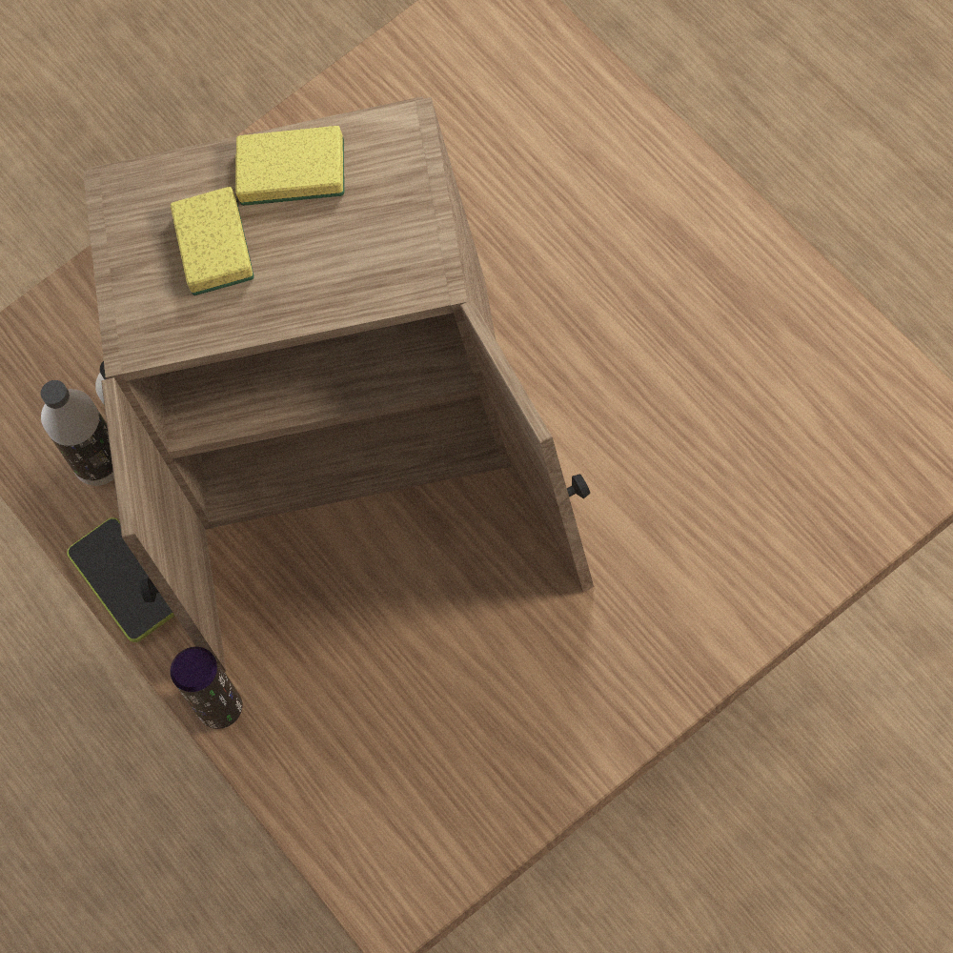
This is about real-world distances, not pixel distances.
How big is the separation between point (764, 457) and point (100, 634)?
4.678 feet

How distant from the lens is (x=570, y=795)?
2956 millimetres

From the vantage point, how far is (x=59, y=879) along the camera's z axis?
399.4 centimetres

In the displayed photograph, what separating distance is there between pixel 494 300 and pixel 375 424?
216mm

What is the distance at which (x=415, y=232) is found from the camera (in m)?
2.801

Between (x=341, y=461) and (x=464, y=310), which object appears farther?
(x=341, y=461)

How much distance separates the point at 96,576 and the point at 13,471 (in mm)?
185

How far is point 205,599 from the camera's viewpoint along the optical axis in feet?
9.966

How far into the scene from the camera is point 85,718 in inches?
161.21

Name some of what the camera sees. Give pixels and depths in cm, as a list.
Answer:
- sponge (212,241): 280.2 cm
- phone (118,580): 313.3 cm

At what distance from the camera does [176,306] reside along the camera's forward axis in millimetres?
2806

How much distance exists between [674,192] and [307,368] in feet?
1.817

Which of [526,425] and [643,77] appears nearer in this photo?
[526,425]

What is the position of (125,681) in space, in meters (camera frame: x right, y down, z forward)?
(-0.539, 0.315, 4.110)

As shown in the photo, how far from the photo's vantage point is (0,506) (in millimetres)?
4265

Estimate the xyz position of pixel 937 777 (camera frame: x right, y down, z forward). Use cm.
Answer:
(66.6, 43.4, 386.6)

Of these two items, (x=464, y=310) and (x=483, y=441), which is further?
(x=483, y=441)

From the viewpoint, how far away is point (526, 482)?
3042 mm
